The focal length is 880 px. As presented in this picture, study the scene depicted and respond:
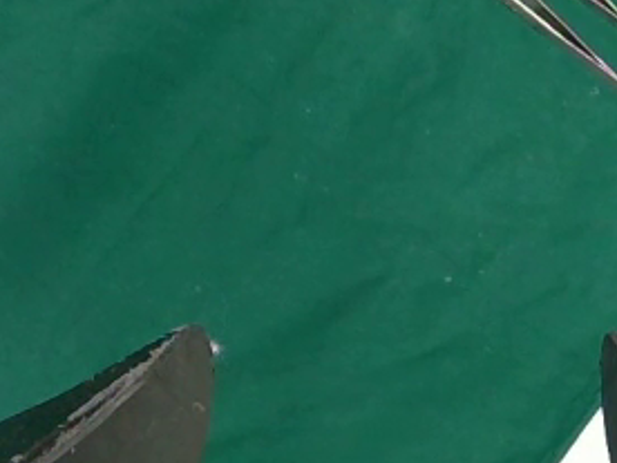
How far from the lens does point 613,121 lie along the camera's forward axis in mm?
385

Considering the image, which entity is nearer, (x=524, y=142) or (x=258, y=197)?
(x=258, y=197)

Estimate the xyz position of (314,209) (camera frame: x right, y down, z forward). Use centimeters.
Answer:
(0.3, -0.9, 35.0)

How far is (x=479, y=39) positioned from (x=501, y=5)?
0.018m

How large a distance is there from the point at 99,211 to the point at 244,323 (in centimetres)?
6.8

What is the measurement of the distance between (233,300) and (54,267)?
65mm

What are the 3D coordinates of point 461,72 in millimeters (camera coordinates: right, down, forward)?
(64, -66, 361)

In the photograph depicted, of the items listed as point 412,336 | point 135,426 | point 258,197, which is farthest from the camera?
point 412,336

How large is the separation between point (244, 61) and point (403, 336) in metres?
0.129

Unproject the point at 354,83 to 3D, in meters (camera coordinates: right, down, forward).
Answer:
(0.019, -0.058, 0.349)

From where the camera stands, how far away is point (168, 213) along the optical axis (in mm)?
335

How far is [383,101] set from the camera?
353 millimetres

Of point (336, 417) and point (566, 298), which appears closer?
point (336, 417)

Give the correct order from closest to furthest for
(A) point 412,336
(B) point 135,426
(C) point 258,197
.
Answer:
(B) point 135,426 < (C) point 258,197 < (A) point 412,336

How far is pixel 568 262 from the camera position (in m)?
0.387

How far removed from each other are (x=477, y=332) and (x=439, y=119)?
0.093 metres

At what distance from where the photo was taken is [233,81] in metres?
0.336

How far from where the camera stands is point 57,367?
12.97 inches

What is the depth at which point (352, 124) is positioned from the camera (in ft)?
1.149

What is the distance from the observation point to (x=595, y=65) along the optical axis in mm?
378

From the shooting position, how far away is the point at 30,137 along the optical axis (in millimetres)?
320

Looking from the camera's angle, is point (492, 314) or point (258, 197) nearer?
point (258, 197)

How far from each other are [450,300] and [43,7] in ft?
0.630
